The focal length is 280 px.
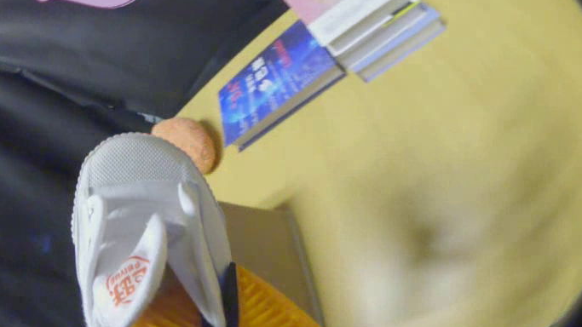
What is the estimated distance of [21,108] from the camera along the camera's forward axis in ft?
1.71

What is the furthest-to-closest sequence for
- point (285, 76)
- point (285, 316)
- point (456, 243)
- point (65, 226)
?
point (65, 226) → point (285, 76) → point (456, 243) → point (285, 316)

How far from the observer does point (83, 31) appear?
52.9cm

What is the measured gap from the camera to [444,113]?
1.038 feet

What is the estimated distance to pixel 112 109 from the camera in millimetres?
806

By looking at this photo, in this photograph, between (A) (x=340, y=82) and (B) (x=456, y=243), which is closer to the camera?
(B) (x=456, y=243)

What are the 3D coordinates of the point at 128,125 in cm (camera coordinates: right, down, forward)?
(-55.5, -15.5, 84.1)

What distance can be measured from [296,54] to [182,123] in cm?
30.1

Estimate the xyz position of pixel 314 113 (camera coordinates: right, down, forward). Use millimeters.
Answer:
(40, -93, 455)

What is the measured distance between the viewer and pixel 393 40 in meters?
0.35

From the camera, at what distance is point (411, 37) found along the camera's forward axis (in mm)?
334

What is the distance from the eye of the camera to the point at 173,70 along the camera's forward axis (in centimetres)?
76.7

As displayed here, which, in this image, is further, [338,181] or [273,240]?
[338,181]

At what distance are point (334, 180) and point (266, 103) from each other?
0.20 meters

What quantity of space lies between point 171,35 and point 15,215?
719 mm

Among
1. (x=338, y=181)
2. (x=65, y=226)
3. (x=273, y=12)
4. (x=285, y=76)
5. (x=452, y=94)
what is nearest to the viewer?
(x=452, y=94)

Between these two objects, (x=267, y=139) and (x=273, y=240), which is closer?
(x=273, y=240)

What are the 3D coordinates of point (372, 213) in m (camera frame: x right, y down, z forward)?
(0.107, 0.071, 0.344)

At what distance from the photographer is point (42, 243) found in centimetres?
46.9

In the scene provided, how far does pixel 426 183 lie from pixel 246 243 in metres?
0.23

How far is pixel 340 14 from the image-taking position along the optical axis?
1.119 feet

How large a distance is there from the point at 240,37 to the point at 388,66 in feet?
1.74

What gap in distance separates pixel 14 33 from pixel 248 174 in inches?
32.38
